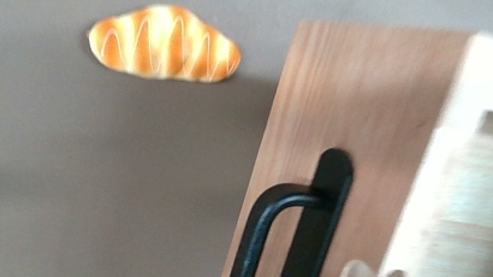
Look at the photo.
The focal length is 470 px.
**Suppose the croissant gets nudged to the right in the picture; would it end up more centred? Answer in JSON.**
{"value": "yes"}

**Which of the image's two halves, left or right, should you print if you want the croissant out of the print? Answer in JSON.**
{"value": "right"}

